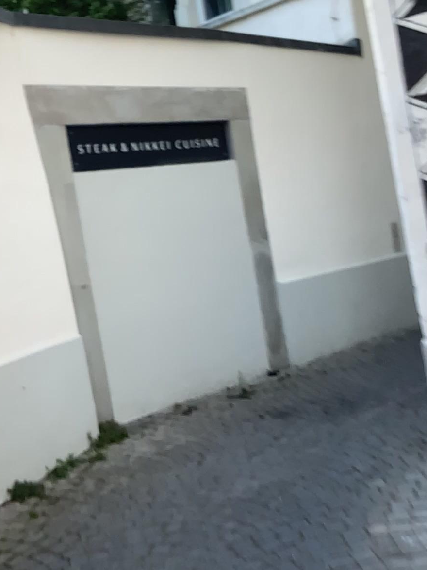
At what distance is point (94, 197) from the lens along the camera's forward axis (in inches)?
189

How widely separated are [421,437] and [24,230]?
230 cm

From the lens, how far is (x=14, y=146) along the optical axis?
4299 mm

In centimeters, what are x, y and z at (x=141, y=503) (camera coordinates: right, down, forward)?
(-31, 94, 344)

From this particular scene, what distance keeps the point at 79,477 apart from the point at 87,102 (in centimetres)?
229

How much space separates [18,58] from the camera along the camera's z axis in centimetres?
442

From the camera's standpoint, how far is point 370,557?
2.69m

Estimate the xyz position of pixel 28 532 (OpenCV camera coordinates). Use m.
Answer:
(-0.76, 1.02, 3.27)

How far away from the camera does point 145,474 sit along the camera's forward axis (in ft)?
12.5

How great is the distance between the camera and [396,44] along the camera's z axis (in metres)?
2.67

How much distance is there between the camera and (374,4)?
2699 mm

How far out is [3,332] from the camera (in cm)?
391

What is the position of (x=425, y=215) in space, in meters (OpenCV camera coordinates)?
(0.74, -0.24, 2.74)

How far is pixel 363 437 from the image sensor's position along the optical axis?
12.7 ft
